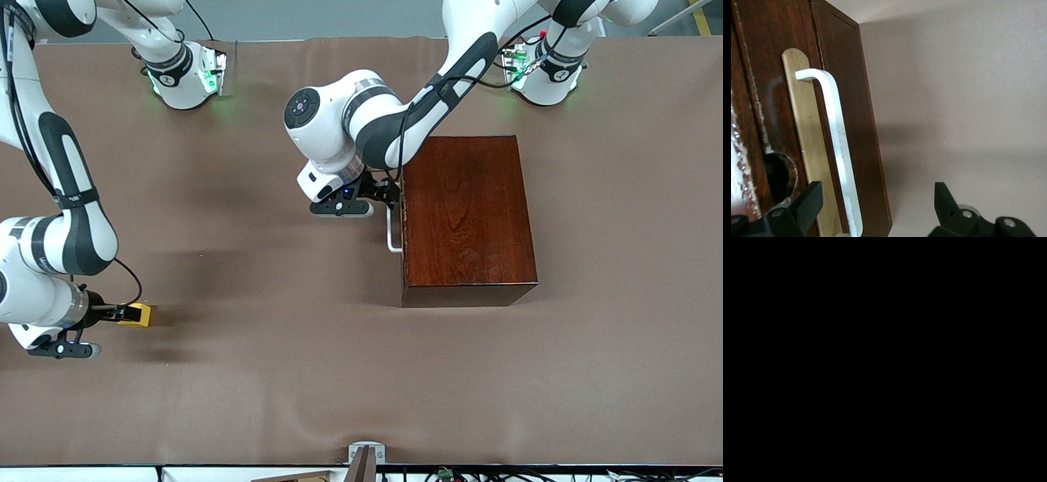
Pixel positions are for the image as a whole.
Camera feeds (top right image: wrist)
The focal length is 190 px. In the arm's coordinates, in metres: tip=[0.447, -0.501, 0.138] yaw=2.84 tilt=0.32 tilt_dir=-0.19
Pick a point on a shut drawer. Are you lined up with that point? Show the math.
Shut drawer: pixel (805, 133)
Spot straight below the gripper: (914, 148)
Offset right in the picture ≈ -0.062 m
Offset up in the picture ≈ 0.051 m
Picture right, in the arm's axes = (cos(yaw), sin(yaw)) = (cos(2.84), sin(2.84)) = (-0.955, 0.297)
Picture up, in the arm's axes = (-sin(yaw), cos(yaw)) = (-0.297, -0.955)
Move = offset right × picture right + offset up × picture up = -0.062 × (-0.955, 0.297) + 0.051 × (-0.297, -0.955) = (0.044, -0.067) m
Goal = tip + move = (0.447, -0.501) + (0.044, -0.067) = (0.491, -0.568) m
Distance to move = √(0.044² + (-0.067)²) = 0.080 m
Lined up (within 0.02 m)? 0.080 ≥ 0.02, so no
